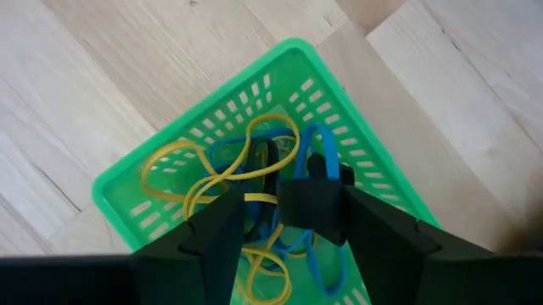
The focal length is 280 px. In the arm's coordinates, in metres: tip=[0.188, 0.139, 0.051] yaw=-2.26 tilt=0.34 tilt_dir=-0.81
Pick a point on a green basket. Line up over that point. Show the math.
Green basket: at (352, 148)
Going straight down, the gripper lands at: (297, 198)
Error right in the picture ≈ 0.032 m
Error up in the picture ≈ 0.020 m
Picture right, in the arm's axes = (cos(yaw), sin(yaw)) = (cos(-2.26), sin(-2.26)) = (-0.636, -0.772)
Picture up, in the arm's axes = (-sin(yaw), cos(yaw)) = (0.772, -0.636)
Move = error right × picture right + error up × picture up = 0.032 × (-0.636, -0.772) + 0.020 × (0.772, -0.636) = (-0.005, -0.037) m
New position = tip + move = (0.188, 0.139) + (-0.005, -0.037) = (0.183, 0.102) m
Distance to move = √((-0.005)² + (-0.037)²) = 0.037 m
Lined up already (within 0.02 m)? 0.037 ≥ 0.02, so no
